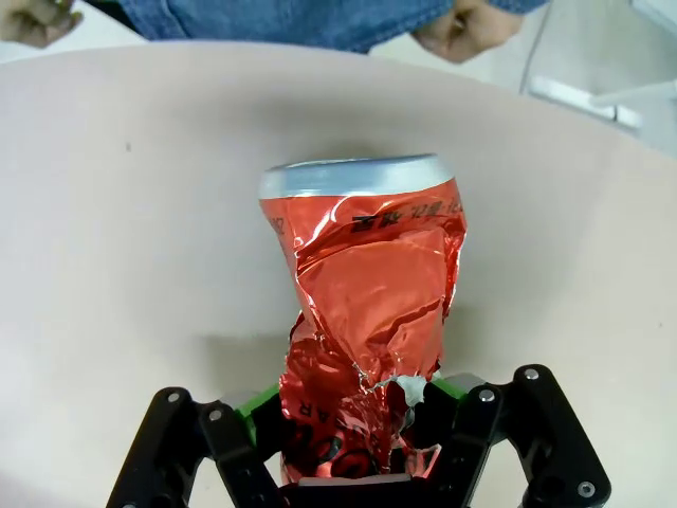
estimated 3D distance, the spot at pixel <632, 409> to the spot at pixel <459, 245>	18.1 cm
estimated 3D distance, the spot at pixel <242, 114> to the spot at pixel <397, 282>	8.8 cm
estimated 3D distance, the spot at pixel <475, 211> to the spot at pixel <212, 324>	11.6 cm
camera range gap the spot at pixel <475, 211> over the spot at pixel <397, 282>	4.6 cm
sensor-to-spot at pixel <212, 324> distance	14.9 cm
